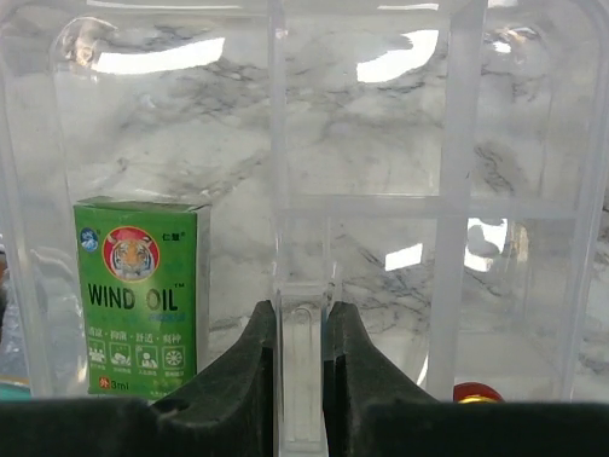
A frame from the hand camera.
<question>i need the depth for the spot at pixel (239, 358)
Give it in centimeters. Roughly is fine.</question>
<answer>roughly 10 centimeters</answer>
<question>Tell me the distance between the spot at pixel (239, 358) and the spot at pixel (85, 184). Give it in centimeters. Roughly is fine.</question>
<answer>roughly 27 centimeters</answer>
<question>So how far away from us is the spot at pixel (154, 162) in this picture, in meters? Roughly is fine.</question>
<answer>roughly 0.32 meters</answer>
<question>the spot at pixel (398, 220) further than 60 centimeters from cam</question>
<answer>no</answer>
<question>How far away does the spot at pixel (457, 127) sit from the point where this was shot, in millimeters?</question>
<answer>roughly 336 millimeters</answer>
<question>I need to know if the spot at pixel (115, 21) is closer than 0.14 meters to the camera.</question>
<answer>no</answer>
